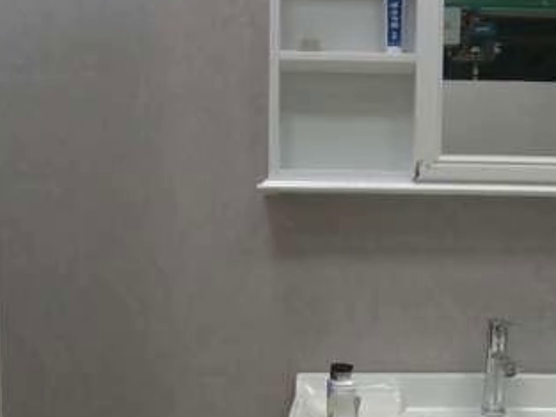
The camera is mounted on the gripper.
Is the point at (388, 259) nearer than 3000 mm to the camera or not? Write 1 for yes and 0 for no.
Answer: 1
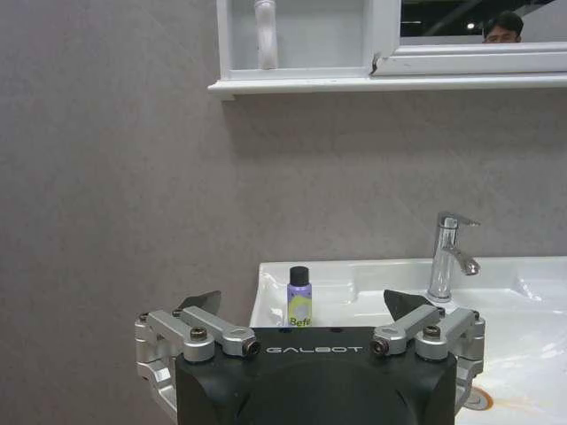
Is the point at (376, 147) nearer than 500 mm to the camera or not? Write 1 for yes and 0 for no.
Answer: 0
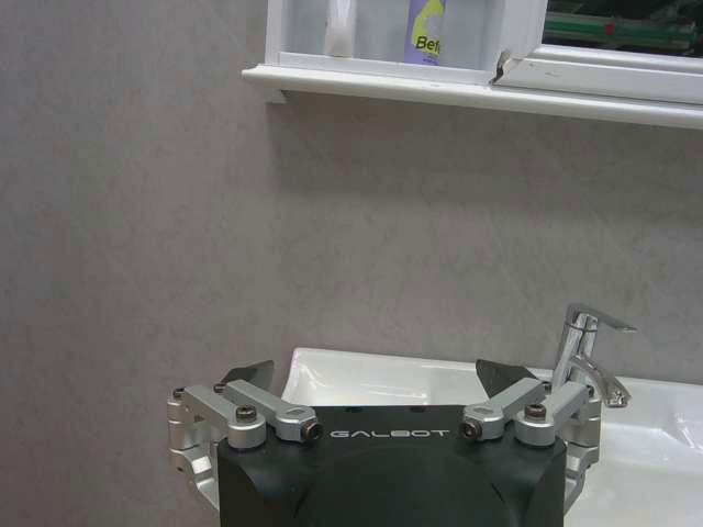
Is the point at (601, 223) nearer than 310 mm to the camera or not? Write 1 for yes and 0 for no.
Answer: 0
